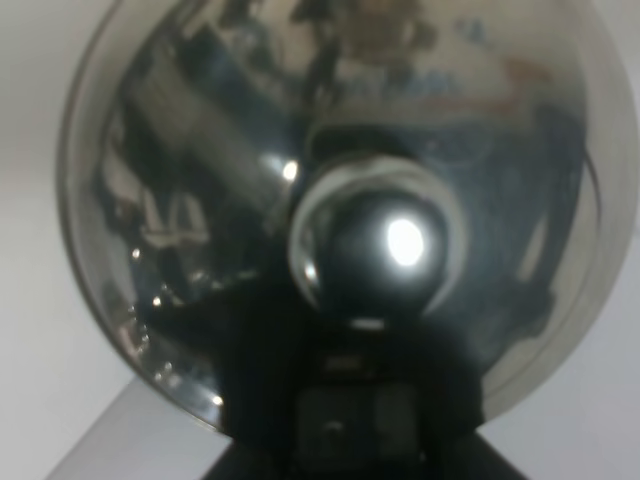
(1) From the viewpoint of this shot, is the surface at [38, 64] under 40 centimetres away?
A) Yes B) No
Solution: A) Yes
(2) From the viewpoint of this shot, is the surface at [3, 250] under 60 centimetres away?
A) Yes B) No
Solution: A) Yes
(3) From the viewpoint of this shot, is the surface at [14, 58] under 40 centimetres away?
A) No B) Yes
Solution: B) Yes
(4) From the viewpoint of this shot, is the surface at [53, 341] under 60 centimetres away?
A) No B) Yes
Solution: B) Yes
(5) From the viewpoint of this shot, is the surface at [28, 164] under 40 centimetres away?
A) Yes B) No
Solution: A) Yes
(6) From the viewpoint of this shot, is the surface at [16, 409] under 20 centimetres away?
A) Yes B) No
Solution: B) No
